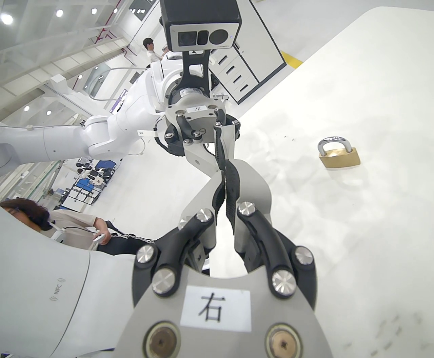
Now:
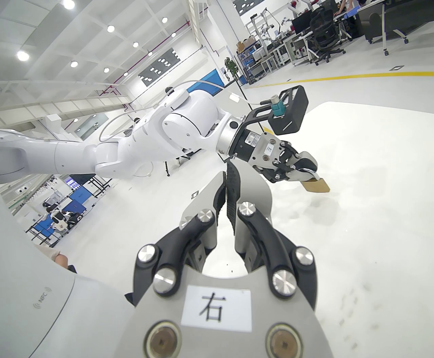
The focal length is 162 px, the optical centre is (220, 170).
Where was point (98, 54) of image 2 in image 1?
out of view
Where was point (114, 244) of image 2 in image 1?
[146, 194]
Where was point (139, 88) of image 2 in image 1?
[133, 24]
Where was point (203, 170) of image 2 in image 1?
hidden
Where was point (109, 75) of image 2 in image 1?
[98, 16]
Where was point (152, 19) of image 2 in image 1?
out of view
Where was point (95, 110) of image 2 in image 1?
[95, 61]
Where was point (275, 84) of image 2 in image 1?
out of view
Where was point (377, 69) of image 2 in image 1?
out of view
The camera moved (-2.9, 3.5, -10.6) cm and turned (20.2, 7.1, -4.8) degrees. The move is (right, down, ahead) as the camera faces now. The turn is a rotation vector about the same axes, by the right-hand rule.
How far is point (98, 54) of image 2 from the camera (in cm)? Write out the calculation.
Same point in image 1: out of view, so can't triangulate
Depth ≈ 423.5 cm
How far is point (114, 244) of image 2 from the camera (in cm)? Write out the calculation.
Same point in image 1: (146, 194)
Lens distortion: too large to triangulate
Depth ≈ 255.8 cm
